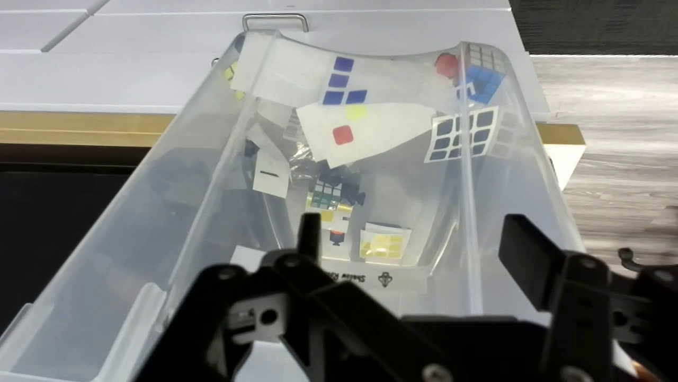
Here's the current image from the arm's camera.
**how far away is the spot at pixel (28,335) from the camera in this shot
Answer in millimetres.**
It's about 153 mm away.

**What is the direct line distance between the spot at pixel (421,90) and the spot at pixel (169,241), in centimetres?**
Straight line: 20.6 cm.

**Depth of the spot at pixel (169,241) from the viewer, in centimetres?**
Estimated at 21.5 cm.

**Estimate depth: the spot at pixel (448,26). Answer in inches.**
The spot at pixel (448,26) sits about 24.5 in away.

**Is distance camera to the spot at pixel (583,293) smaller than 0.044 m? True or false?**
false

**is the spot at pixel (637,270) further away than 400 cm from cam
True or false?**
false

